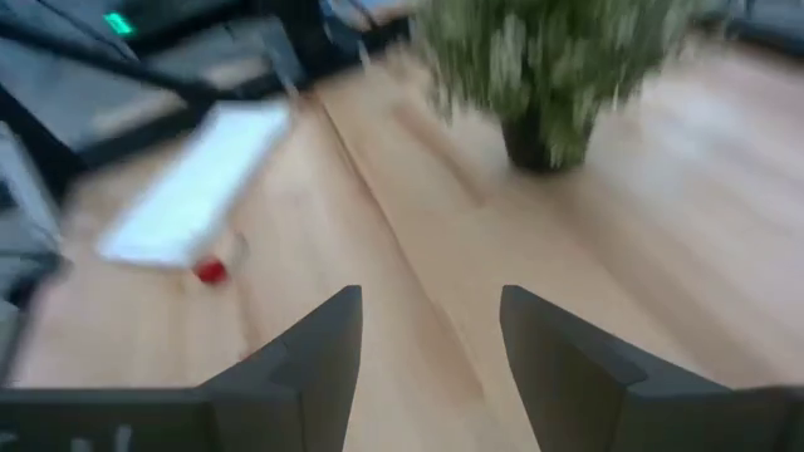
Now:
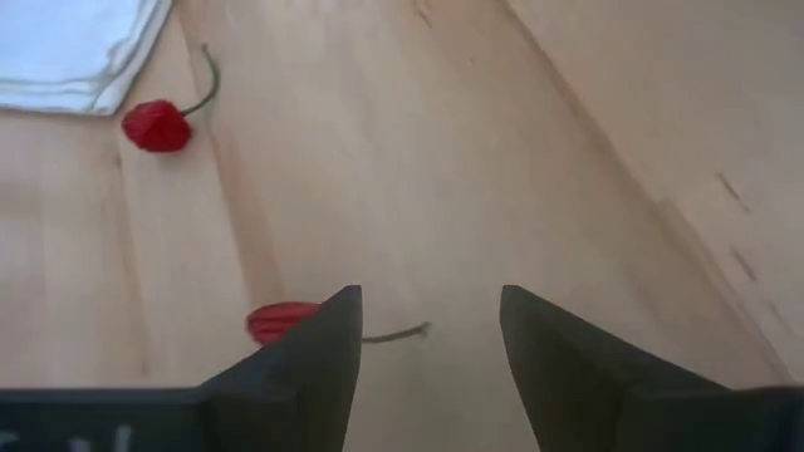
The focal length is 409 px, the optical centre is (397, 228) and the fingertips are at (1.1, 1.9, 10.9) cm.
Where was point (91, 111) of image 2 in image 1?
[173, 262]
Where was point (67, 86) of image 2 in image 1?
[163, 246]
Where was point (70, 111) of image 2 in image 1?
[162, 261]
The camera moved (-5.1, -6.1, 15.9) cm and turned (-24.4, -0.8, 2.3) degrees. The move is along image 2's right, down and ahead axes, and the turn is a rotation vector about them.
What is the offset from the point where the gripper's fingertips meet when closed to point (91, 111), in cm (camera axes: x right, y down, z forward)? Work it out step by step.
Match in image 1: (173, 262)
Lens distortion: small
With the camera's turn undone = (173, 262) rotated by (24.4, 0.8, -2.3) degrees = (167, 92)
Disparity in x = 167 - 91 = 76 px
Pixels from centre = 167 - 397 = -230 px
Depth = (focal length * move right - pixels from centre * move ahead) / disparity = (409 * (-5.1) - (-230) * 15.9) / 76 = (-2085.9 - (-3657)) / 76 = 1571.1 / 76 = 20.7 cm
Right of the camera ~ -15.7 cm
Down from the camera ~ -6.0 cm
Offset = (right, down, depth) - fingertips = (-15.7, -6.0, 20.7) - (1.1, 1.9, 10.9) = (-16.8, -7.9, 9.8) cm
Is that point where the fingertips would close? no
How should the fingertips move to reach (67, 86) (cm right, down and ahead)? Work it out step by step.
Match in image 1: (163, 246)
Lens distortion: small
With the camera's turn undone = (163, 246) rotated by (24.4, 0.8, -2.3) degrees = (152, 75)
Disparity in x = 152 - 67 = 85 px
Pixels from centre = 152 - 397 = -245 px
Depth = (focal length * move right - pixels from centre * move ahead) / disparity = (409 * (-5.1) - (-245) * 15.9) / 85 = (-2085.9 - (-3895.5)) / 85 = 1809.6 / 85 = 21.3 cm
Right of the camera ~ -17.4 cm
Down from the camera ~ -7.5 cm
Offset = (right, down, depth) - fingertips = (-17.4, -7.5, 21.3) - (1.1, 1.9, 10.9) = (-18.5, -9.4, 10.4) cm
Is that point where the fingertips would close? no
